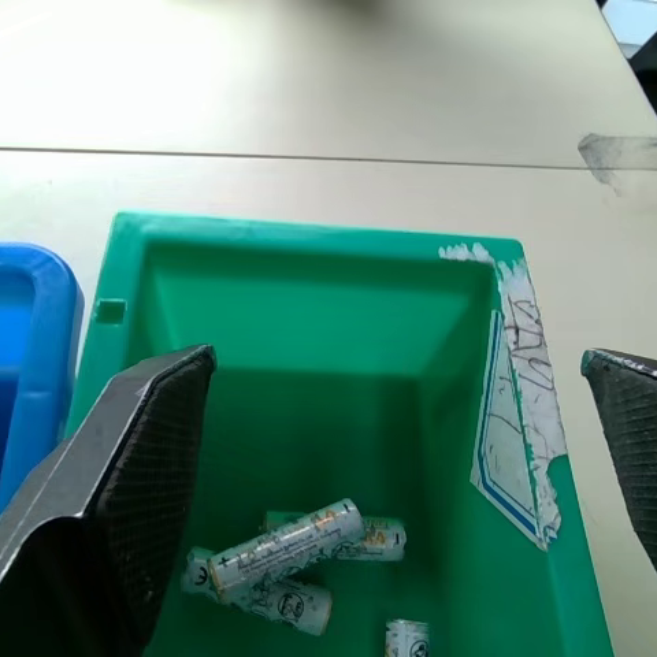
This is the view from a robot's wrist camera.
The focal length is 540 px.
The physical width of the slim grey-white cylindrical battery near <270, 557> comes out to 14 millimetres.
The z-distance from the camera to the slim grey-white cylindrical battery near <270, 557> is 164 millimetres.
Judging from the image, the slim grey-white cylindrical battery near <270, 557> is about 48 millimetres long.
